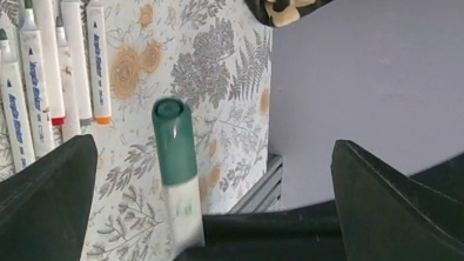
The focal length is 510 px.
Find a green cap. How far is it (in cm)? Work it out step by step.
Location: (170, 111)
Opposite edges: (156, 143), (193, 138)
Apparent size = sqrt((193 - 156)^2 + (143 - 138)^2) = 37 px
Actual size ≈ 1.2 cm
Distance from the camera = focal length * actual size / apparent size = 510 * 1.2 / 37 = 16.5 cm
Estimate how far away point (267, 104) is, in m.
0.775
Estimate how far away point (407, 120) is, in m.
0.767
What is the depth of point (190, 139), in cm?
16.2
